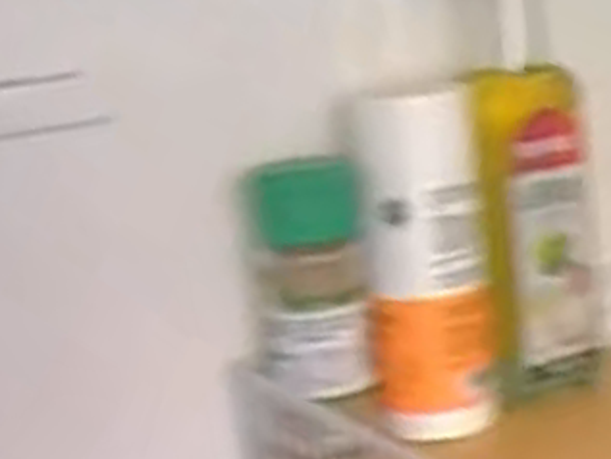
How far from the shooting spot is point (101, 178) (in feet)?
1.688

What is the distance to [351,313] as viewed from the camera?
1.590ft

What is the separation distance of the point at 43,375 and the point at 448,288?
0.158 meters

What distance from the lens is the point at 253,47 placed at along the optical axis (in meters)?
0.577

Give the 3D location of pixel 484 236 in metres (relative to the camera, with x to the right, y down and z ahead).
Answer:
(0.067, 0.003, 0.496)

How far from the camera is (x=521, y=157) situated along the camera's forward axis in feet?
1.647

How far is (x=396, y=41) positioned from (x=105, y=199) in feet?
0.473

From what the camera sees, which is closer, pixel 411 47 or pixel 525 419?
pixel 525 419

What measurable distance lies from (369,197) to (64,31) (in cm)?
12.8

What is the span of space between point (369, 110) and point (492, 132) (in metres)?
0.047

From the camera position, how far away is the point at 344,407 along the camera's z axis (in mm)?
489

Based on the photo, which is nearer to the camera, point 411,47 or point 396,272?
point 396,272

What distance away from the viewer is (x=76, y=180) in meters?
0.502

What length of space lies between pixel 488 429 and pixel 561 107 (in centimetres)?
12.6

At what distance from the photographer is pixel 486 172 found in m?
0.496

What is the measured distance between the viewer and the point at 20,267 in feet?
1.602

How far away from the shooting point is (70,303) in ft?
1.693

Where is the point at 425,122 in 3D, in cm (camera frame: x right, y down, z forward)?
(4.5, -4.0, 50.0)

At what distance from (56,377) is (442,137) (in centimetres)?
17.4

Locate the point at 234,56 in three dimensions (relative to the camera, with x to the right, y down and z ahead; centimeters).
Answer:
(-3.0, -7.3, 57.1)
